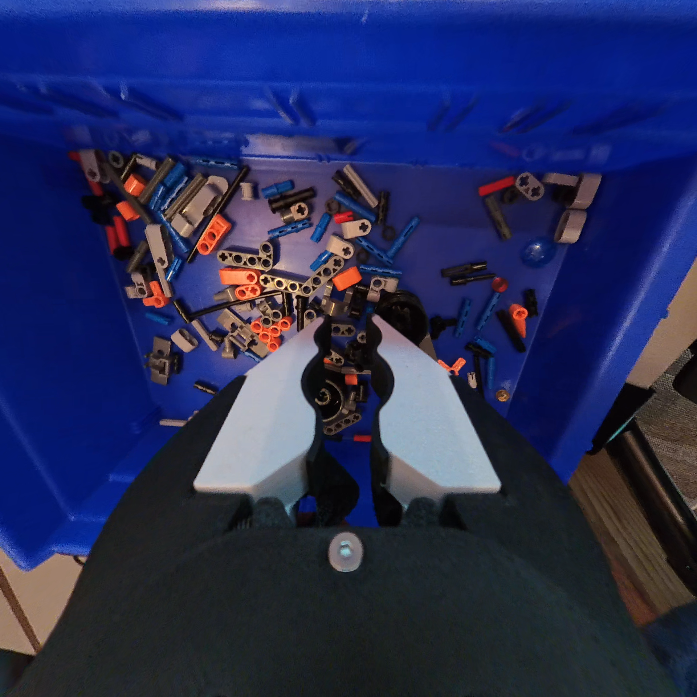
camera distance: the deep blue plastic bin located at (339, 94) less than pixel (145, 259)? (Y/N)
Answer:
Y
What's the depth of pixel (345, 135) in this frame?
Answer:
Looks like 11.0 cm.
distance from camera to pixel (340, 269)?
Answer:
Around 16.9 cm.
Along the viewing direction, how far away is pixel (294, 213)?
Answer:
About 15.1 cm.
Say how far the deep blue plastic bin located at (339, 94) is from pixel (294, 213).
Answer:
Around 7.7 cm.
